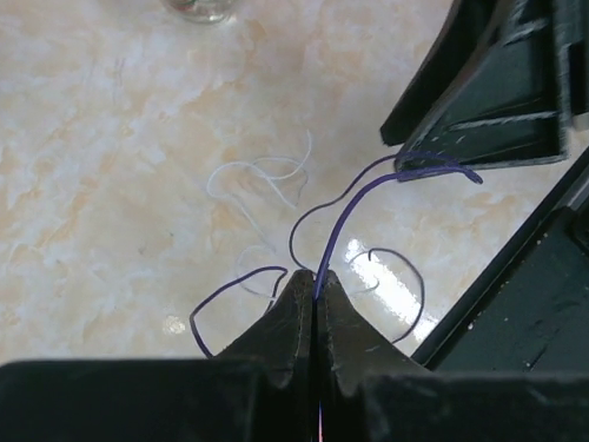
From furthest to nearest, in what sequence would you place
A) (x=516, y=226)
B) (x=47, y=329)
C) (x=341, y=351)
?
(x=516, y=226) → (x=47, y=329) → (x=341, y=351)

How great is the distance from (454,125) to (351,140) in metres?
0.166

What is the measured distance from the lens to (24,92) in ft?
1.102

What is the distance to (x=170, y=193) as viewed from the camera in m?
0.342

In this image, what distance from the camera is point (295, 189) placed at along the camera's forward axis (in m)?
0.361

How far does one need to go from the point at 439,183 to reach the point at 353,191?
7.8 cm

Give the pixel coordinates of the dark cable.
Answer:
(339, 223)

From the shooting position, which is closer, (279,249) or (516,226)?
(279,249)

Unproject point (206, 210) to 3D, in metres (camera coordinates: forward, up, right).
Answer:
(0.345, 0.008, -0.065)

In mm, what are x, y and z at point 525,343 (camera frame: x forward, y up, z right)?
(369, -101, 191)

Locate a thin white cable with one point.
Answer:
[269,177]

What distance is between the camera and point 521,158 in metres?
0.215

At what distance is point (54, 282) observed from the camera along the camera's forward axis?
1.036ft

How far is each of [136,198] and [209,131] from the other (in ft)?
0.245

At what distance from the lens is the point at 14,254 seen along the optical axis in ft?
1.031

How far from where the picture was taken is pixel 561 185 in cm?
41.3

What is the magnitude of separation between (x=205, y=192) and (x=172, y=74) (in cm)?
9.7

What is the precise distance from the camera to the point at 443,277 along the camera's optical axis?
0.371m

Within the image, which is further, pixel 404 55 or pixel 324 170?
pixel 404 55
